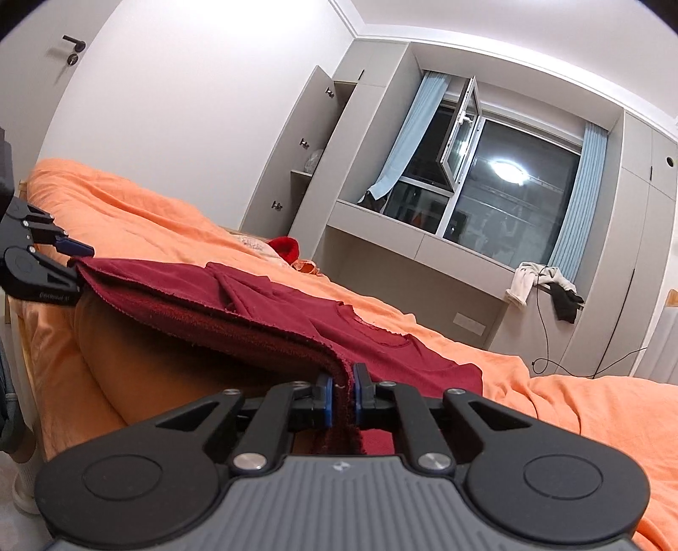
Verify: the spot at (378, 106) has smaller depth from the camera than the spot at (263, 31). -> no
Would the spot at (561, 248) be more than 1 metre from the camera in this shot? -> yes
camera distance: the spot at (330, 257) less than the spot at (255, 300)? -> no
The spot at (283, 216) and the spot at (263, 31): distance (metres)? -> about 1.59 metres
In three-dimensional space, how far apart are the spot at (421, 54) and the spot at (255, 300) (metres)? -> about 2.94 metres
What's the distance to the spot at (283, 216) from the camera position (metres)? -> about 2.64 metres
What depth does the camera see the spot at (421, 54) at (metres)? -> about 2.18 metres
